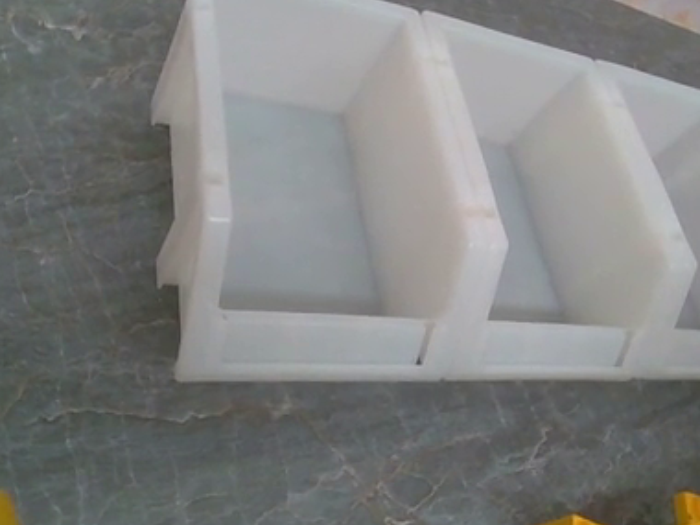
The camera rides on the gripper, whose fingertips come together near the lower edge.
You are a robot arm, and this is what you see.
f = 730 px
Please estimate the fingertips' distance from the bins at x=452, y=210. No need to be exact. 23cm
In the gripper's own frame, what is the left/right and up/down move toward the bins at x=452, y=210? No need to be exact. 4cm right, then 5cm down
